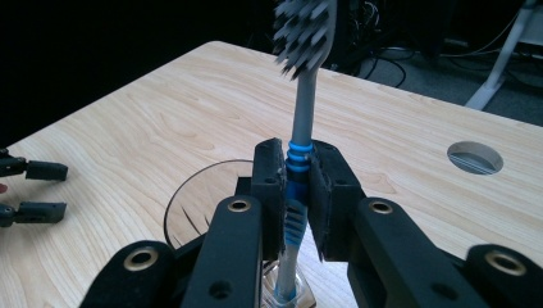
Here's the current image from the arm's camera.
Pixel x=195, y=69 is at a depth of 54.0 centimeters.
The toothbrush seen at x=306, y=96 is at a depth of 8.6 centimeters.
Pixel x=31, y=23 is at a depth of 59.3 centimeters.
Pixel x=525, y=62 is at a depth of 159.7 centimeters.
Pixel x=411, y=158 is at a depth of 30.7 centimeters.
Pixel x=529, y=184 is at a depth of 26.4 centimeters.
